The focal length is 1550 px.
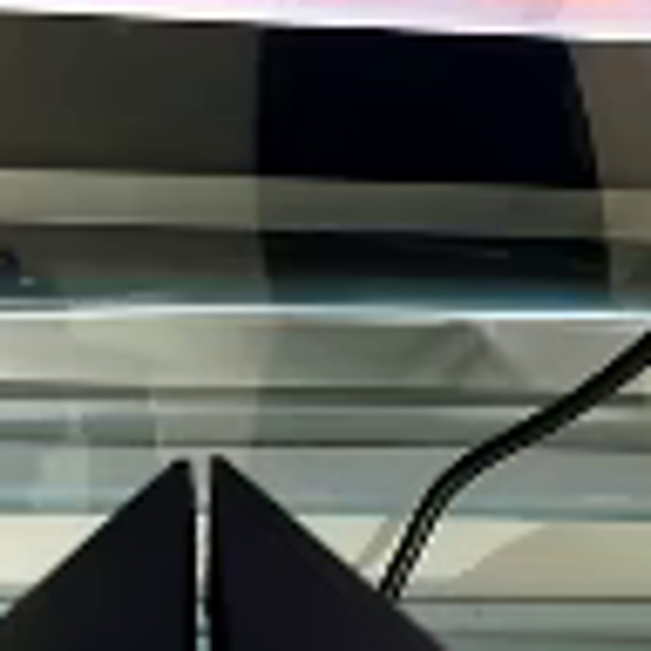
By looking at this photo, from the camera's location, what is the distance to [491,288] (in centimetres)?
41.4

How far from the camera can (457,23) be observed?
0.803ft

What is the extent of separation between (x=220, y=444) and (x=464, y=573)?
82mm

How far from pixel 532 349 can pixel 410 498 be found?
0.051m

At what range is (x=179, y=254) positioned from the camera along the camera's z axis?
0.391 metres

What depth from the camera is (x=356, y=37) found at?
379 mm

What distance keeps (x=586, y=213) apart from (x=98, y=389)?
13.7 cm

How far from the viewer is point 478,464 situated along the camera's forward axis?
1.309ft

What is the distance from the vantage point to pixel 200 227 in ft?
1.290

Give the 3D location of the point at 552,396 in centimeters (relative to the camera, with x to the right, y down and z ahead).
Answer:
(5.8, 1.8, 41.3)

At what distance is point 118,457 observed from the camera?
15.25 inches

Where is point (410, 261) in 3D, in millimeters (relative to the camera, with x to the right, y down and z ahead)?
(22, -17, 407)

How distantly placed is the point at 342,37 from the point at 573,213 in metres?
0.082

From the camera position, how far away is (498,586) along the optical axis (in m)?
0.446

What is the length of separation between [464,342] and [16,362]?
117 mm

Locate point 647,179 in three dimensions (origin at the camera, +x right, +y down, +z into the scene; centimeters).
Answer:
(8.3, -3.8, 41.8)

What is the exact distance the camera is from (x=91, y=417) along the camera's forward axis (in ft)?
1.287

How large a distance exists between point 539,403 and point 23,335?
136mm
